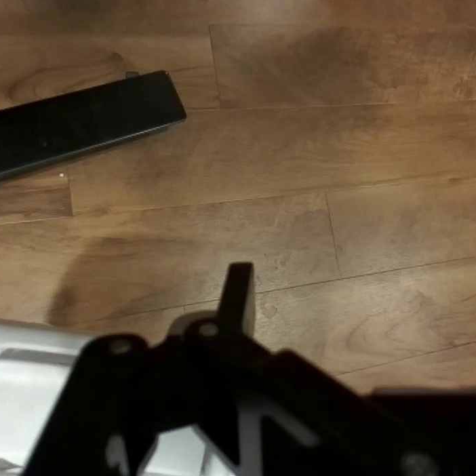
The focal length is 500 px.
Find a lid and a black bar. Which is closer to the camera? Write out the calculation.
Lid: pixel (7, 407), depth ≈ 15.9 cm
Black bar: pixel (24, 137), depth ≈ 63.3 cm
Compare the depths: 15.9 < 63.3
Answer: lid
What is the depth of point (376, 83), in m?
0.909
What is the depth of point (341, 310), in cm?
81.9
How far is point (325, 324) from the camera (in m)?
0.807
